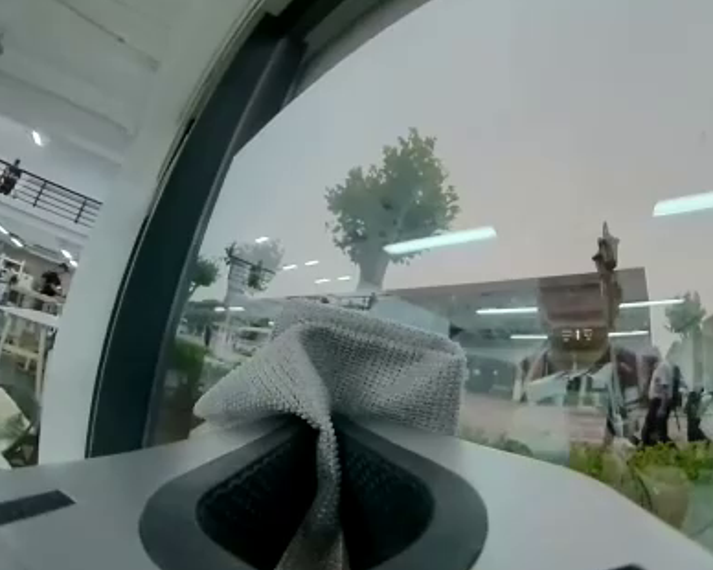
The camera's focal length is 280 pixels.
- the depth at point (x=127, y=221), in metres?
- It's 1.256 metres away.
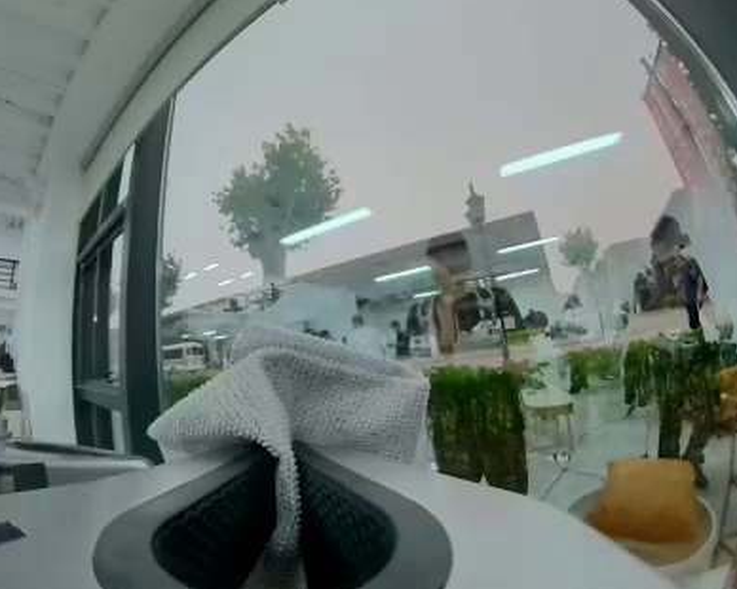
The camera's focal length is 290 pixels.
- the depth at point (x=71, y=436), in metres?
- It's 1.002 metres away.
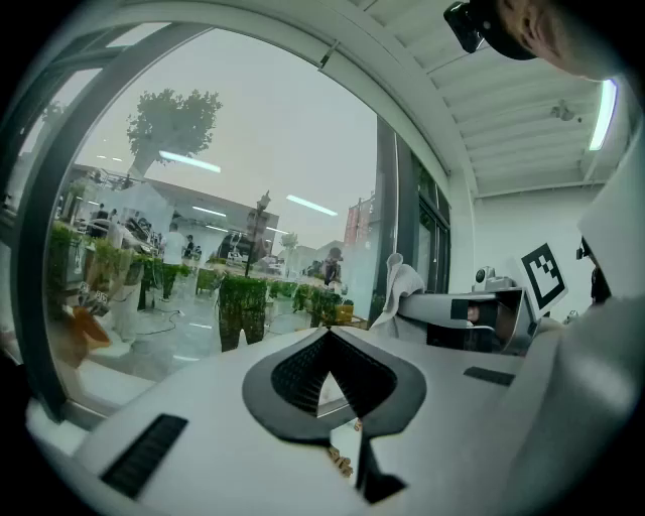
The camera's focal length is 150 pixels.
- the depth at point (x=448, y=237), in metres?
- It's 1.390 metres away.
